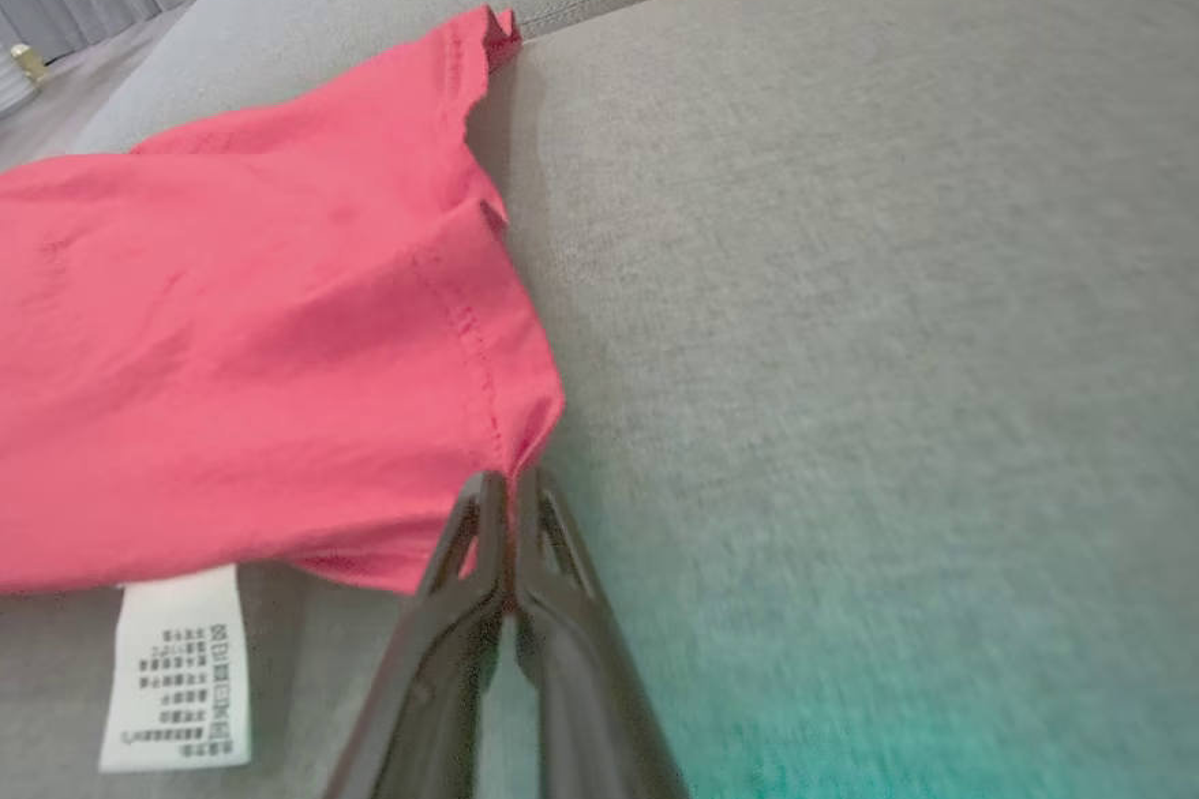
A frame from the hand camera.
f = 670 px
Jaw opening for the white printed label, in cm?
2 cm
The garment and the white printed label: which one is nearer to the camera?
The white printed label
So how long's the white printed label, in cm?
3 cm
